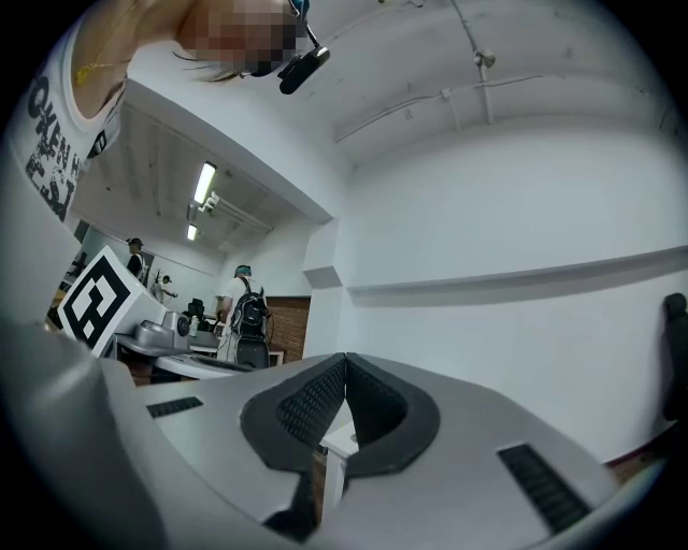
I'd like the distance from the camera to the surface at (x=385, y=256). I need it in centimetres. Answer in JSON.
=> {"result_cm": 127.4}
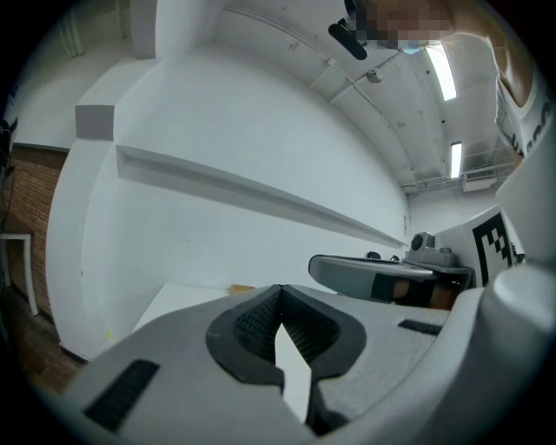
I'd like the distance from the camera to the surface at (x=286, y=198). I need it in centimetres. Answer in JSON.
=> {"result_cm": 103.9}
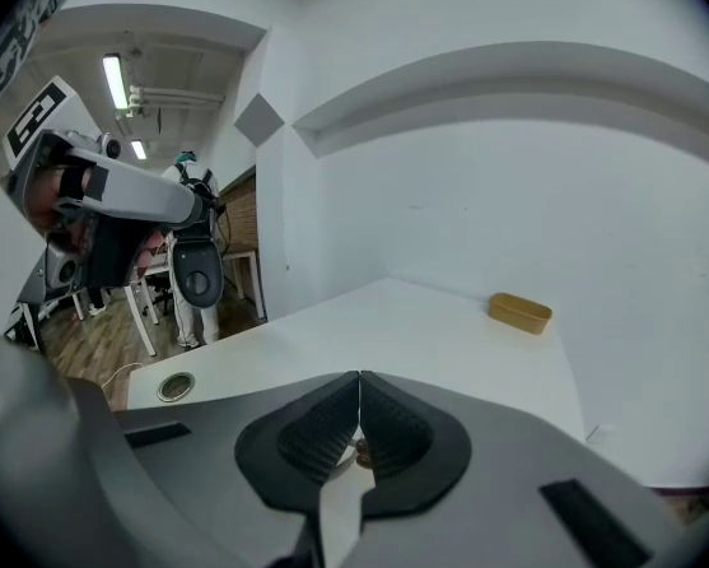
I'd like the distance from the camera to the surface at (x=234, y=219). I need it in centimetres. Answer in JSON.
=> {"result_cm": 214.3}
